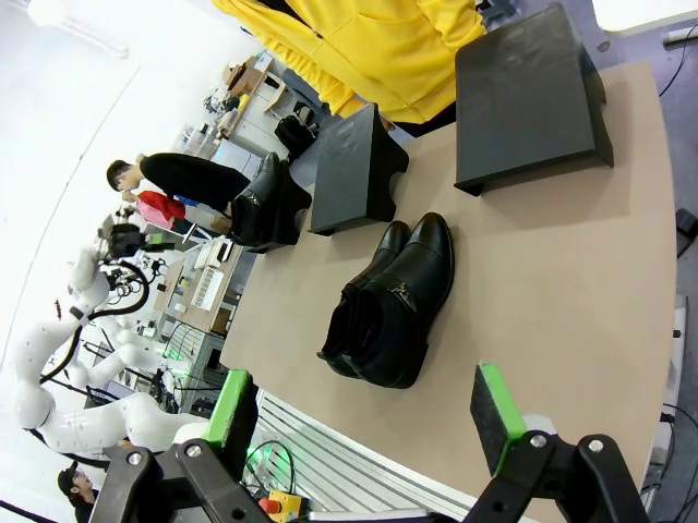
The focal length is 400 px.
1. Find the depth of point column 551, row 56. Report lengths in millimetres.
408 mm
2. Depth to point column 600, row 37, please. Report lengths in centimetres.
160.3 cm
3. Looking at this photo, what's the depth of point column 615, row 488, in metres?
0.068 m
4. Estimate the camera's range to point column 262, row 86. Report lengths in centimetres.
384.0 cm
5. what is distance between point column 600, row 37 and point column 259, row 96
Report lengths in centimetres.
331.9 cm
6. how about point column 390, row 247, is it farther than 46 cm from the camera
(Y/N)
Y
